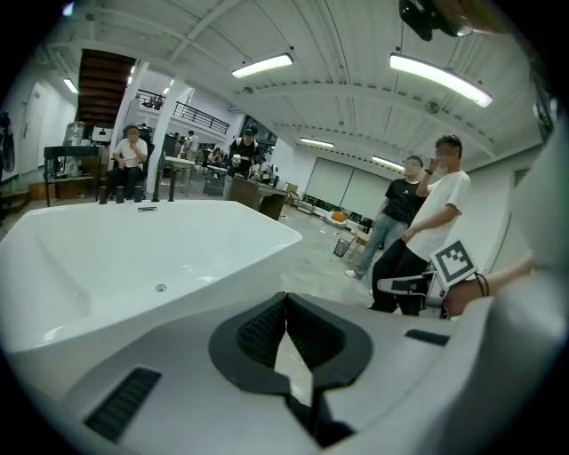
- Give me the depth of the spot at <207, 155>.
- Estimated at 392 cm.
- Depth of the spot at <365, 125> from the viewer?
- Close to 245 cm.
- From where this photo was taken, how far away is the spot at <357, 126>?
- The spot at <357, 126> sits about 264 cm away.
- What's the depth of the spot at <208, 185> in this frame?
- Maybe 342 cm.
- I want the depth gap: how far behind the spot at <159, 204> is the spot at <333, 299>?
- About 60 cm further away.
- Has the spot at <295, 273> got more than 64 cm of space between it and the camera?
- yep
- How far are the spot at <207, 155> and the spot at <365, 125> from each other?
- Around 479 cm.
